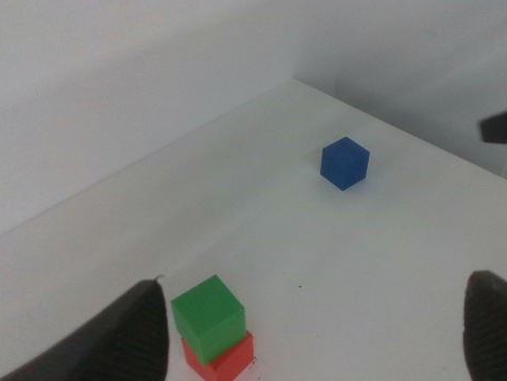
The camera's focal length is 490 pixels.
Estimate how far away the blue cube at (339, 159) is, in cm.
75.0
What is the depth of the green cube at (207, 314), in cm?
48.3
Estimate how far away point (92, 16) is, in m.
0.590
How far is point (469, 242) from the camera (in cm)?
64.9
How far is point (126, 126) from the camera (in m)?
0.715
